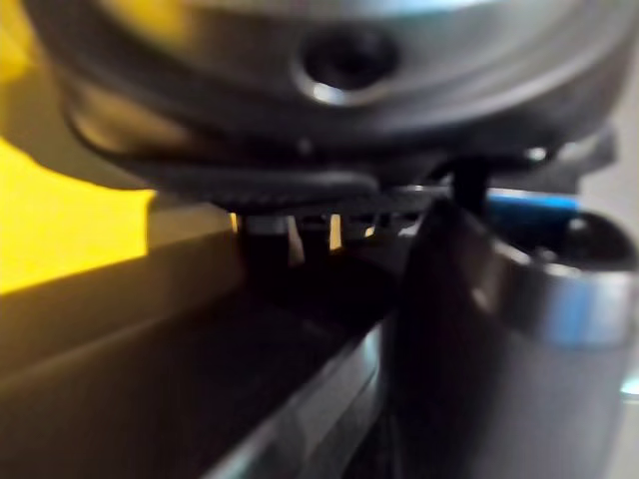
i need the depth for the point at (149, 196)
0.082 meters
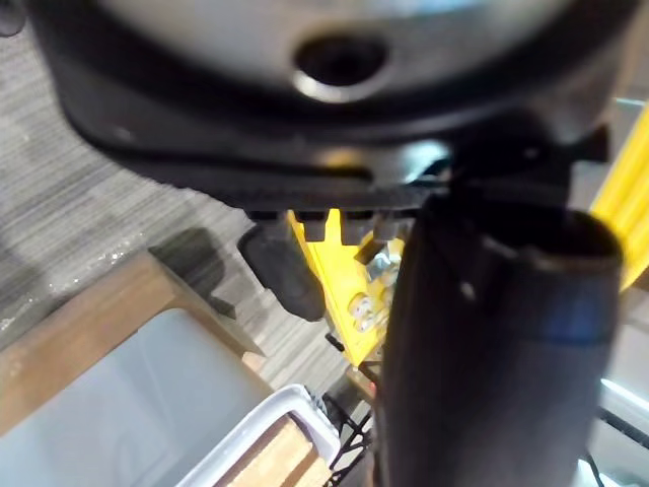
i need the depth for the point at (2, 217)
0.534 meters
